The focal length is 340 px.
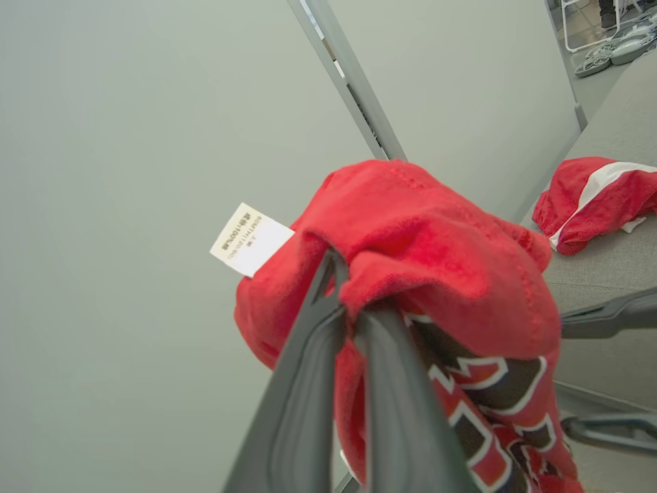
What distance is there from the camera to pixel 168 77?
22.24 inches

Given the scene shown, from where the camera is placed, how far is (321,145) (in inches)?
28.78

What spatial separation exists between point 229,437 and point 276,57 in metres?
0.753

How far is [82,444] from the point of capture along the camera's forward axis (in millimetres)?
521

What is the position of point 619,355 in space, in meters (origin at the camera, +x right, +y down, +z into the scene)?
(0.443, 0.164, 0.468)

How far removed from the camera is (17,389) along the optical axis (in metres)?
0.474

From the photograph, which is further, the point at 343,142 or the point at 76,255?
the point at 343,142

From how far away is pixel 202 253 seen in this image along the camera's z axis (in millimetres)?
609

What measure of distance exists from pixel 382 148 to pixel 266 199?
332 millimetres

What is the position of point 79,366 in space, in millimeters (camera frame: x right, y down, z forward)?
(-391, 188, 516)

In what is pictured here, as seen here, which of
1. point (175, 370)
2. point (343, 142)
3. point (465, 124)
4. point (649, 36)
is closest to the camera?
point (175, 370)

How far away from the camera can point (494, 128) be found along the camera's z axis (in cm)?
101.6

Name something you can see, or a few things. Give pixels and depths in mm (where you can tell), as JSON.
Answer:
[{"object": "bunched jersey", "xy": [434, 239]}, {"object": "shorts", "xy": [600, 199], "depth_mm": 470}]

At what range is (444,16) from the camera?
893 mm

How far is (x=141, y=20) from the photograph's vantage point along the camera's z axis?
53.8cm

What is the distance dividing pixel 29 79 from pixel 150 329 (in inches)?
16.03

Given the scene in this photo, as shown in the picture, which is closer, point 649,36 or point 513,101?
point 513,101

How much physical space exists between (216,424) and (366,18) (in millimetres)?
928
